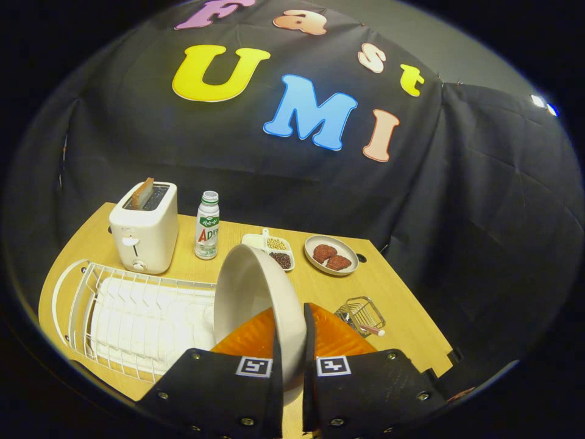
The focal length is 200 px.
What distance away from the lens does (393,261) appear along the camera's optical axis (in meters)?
1.042

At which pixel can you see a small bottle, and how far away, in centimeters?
(207, 225), 41.0 centimeters

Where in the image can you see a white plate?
[255,293]

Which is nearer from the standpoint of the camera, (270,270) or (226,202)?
(270,270)

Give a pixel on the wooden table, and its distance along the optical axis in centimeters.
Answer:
(390,298), 50.1 centimeters

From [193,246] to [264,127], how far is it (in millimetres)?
528

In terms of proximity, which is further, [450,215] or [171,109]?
[450,215]

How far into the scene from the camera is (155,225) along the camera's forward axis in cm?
30.9

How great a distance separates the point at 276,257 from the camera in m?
0.544

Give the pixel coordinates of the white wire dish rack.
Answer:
(141, 311)

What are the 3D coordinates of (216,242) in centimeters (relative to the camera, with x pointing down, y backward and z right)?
(6.3, -46.1, -18.7)

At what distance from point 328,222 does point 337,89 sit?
0.722m

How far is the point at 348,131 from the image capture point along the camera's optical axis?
2.550 feet

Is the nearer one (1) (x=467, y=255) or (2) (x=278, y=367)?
(2) (x=278, y=367)

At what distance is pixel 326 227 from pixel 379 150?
522 millimetres

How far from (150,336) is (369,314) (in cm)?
49.0

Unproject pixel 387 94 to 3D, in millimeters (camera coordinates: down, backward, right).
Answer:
(-734, -727, 468)

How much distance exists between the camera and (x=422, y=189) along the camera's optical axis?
3.130 ft

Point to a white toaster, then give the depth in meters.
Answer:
[144,227], 0.291 meters

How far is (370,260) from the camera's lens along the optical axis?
69.2cm

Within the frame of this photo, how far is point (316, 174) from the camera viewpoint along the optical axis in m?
0.830

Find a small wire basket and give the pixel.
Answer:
(360, 314)

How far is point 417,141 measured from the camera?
0.916 m
